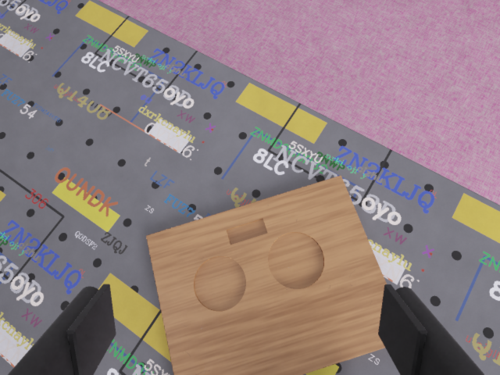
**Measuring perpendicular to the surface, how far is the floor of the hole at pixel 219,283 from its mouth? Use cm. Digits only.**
0.5

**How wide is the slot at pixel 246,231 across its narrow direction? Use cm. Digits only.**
1.5

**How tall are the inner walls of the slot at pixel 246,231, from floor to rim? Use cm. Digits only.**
0.5

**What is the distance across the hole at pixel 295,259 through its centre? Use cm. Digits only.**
5.3

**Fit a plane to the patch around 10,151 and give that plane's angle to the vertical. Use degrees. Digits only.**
90

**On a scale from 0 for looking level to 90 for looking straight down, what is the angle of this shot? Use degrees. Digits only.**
72

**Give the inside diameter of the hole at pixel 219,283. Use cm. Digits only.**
4.9

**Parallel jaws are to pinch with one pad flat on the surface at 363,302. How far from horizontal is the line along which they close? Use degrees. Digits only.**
90

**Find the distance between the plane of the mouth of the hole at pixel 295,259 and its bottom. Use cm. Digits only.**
0.4

